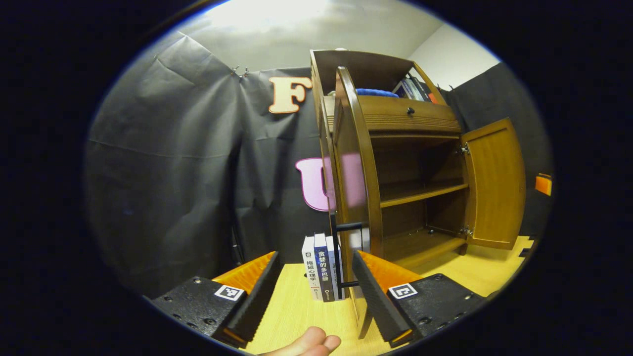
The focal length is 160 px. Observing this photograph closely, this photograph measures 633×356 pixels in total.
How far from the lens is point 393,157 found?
75.5cm

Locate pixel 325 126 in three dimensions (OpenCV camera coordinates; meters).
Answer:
(0.027, -0.166, 0.409)

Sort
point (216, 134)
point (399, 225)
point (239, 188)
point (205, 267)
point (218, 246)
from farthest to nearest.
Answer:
point (399, 225)
point (239, 188)
point (216, 134)
point (218, 246)
point (205, 267)

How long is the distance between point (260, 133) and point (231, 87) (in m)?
0.362

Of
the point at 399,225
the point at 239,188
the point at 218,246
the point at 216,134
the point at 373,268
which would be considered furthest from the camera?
the point at 399,225

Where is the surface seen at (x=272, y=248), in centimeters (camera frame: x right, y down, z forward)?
(-21.5, 38.6, 69.4)

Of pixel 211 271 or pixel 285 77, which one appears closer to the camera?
pixel 211 271

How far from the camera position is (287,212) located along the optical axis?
0.765 m

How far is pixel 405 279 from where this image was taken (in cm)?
7.4

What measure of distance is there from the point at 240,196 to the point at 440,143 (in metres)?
0.911

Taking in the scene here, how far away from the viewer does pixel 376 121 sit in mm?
396

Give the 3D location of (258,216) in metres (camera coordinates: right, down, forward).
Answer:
(-0.251, 0.182, 0.642)

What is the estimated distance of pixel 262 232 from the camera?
64.8 cm

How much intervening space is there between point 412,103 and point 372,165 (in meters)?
0.465

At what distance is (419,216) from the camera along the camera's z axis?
29.70 inches

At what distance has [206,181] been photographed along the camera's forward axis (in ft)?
1.436

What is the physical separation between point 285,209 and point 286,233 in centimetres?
13.9

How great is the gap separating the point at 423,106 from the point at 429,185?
1.625ft

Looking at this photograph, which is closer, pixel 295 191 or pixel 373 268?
pixel 373 268

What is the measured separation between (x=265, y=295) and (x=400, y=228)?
0.872m

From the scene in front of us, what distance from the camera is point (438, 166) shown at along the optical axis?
0.600 m

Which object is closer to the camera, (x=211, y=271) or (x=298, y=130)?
(x=211, y=271)

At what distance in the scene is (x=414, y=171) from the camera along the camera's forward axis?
0.756 m
